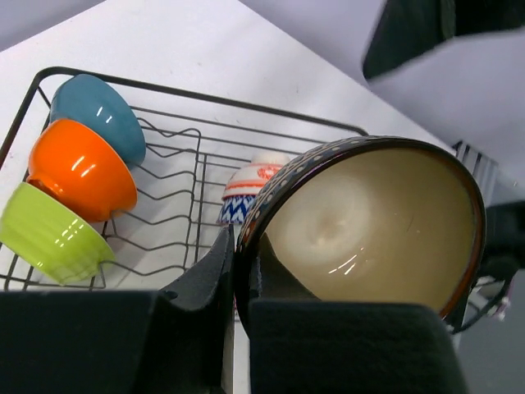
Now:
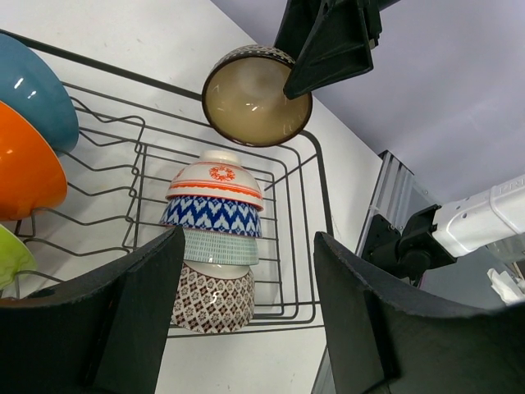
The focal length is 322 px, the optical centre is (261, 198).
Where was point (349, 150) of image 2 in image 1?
hidden
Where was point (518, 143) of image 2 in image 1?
out of view
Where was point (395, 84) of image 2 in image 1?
[461, 68]
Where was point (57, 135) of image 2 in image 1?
[129, 151]
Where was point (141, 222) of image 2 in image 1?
[202, 222]
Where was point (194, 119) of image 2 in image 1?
[249, 127]
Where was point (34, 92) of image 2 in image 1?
[110, 117]
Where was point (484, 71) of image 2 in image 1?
out of view
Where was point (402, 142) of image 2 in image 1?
[476, 130]
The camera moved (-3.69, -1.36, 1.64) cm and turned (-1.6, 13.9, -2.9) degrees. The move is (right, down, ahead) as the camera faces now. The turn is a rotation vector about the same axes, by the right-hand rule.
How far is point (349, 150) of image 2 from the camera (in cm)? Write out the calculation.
Match in image 1: hidden, so can't triangulate
Depth ≈ 66.3 cm
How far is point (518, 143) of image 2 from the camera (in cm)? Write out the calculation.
Match in image 1: out of view, so can't triangulate
Depth ≈ 60.3 cm
